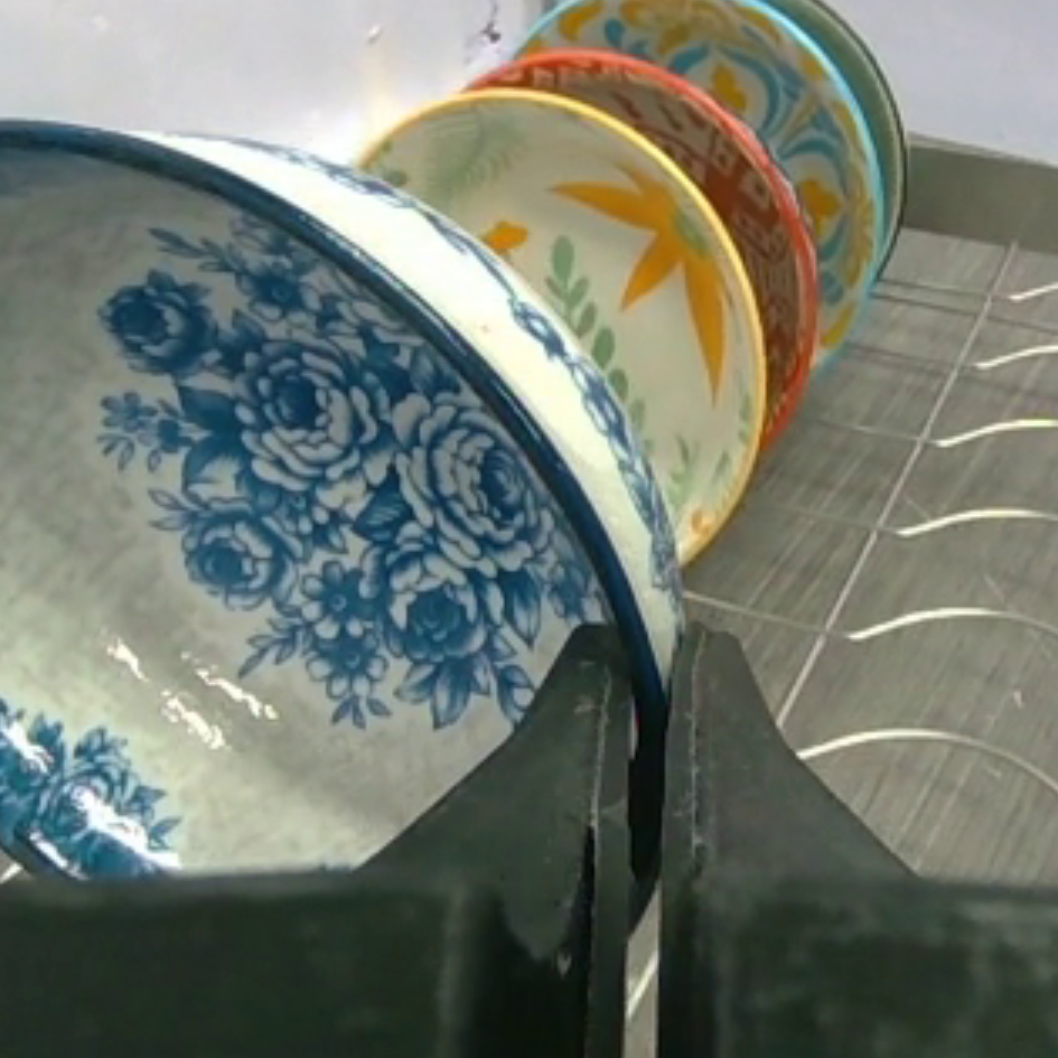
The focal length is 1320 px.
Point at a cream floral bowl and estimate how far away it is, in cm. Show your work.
Location: (562, 186)
Endpoints: (460, 94), (755, 452)
Span in pixels = √((755 − 460)² + (452 − 94)²) = 464 px
Actual span ≈ 10.5 cm
Distance from the camera = focal length × actual span ÷ span in pixels = 1320 × 10.5 ÷ 464 = 29.9 cm
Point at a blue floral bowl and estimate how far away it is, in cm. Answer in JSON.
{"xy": [203, 495], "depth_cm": 17.6}
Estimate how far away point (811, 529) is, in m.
0.39
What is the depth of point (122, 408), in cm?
17.0
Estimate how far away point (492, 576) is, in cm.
16.5
